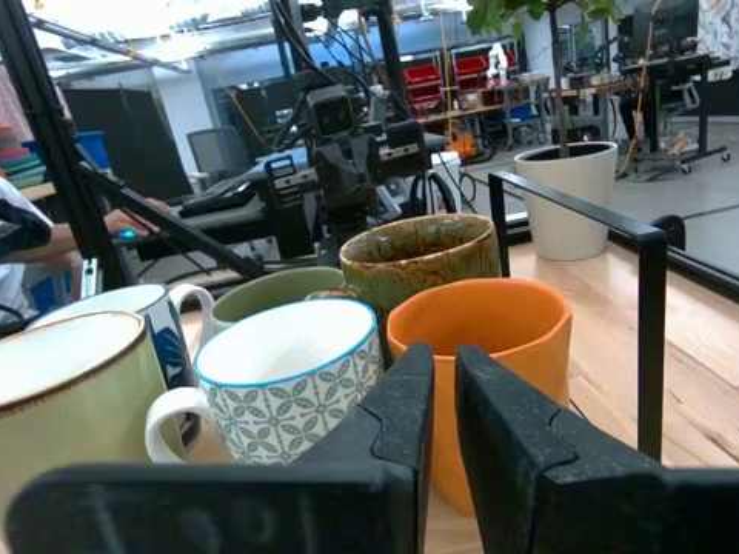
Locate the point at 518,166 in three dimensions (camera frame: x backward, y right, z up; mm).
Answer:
(-660, 201, 148)

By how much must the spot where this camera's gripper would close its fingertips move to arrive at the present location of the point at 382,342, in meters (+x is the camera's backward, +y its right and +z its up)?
(-0.168, -0.009, -0.017)

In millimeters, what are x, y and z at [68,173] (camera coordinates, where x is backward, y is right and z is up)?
(-718, -419, 145)

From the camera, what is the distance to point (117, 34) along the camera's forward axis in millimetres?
4504

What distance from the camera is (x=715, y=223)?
311.1 centimetres

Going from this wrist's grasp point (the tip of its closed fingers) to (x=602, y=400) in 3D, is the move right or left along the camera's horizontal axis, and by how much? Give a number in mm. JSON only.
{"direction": "right", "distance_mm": 166}

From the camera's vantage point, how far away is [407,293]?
0.945 feet

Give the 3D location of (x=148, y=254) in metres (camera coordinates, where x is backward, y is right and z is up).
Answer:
(-1.178, -0.507, 0.052)

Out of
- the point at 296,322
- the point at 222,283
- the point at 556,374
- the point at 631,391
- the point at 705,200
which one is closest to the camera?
the point at 556,374

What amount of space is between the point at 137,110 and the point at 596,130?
451.3 cm

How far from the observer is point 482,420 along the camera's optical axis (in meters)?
0.082

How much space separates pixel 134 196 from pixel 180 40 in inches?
183.06

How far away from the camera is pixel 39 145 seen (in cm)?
69.8

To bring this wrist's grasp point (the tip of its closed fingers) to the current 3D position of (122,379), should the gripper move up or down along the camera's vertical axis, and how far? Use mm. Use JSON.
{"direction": "down", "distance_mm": 28}

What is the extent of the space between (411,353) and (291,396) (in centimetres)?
11.8

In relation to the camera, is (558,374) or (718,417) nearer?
(558,374)

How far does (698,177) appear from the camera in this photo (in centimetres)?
418.4

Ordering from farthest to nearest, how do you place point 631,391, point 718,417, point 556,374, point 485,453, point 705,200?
point 705,200, point 631,391, point 718,417, point 556,374, point 485,453

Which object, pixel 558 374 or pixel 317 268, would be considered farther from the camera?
pixel 317 268

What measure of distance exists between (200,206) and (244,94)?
403.5 cm

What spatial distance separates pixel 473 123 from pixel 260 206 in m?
5.412

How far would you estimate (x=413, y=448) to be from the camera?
62 mm

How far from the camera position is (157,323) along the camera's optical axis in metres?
0.327

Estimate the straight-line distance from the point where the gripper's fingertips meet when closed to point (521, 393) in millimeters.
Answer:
31

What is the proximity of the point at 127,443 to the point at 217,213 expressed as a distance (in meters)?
1.050

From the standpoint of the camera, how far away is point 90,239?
2.465 feet

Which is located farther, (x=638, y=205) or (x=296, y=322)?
(x=638, y=205)
